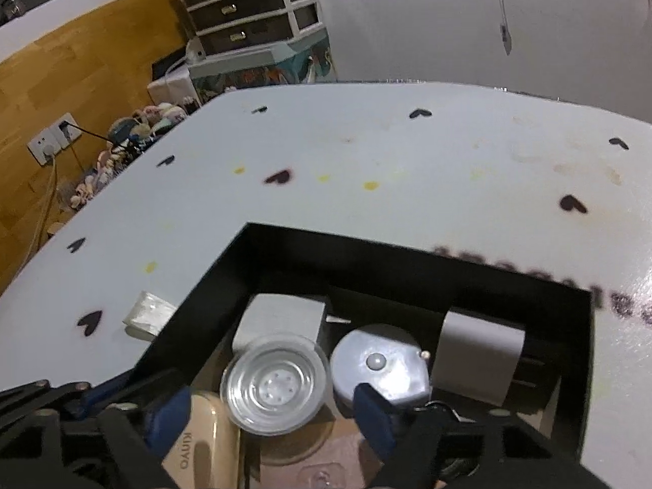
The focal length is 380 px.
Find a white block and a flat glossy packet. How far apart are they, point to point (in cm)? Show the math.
White block: pixel (277, 323), depth ≈ 21.5 cm
Flat glossy packet: pixel (146, 318), depth ≈ 28.7 cm
Gap in the image plane ≈ 10.4 cm
Depth gap = 28.7 − 21.5 = 7.2 cm
Total distance = √(gap in the image plane² + depth gap²) = √(10.4² + 7.2²) = 12.6 cm
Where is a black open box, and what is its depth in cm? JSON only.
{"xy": [318, 250], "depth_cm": 20.6}
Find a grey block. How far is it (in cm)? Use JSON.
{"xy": [475, 351], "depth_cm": 15.7}
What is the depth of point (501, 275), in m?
0.15
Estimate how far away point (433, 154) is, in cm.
32.9
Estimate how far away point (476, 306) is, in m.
0.17
